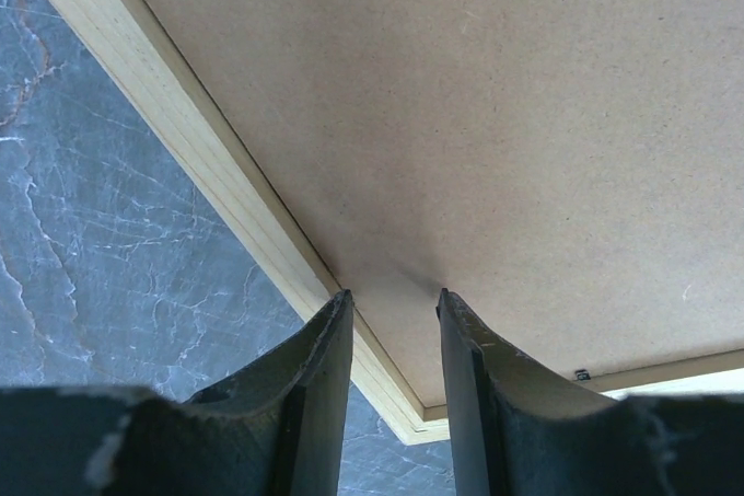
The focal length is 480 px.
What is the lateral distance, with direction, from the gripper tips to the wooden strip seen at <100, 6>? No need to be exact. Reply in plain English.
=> About 6 cm left, I think.
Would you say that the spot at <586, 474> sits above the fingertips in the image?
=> No.
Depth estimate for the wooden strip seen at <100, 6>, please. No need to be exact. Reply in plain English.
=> Roughly 10 cm from the viewpoint.
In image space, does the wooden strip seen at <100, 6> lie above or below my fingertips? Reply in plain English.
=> The wooden strip seen at <100, 6> appears above the fingertips in the image.
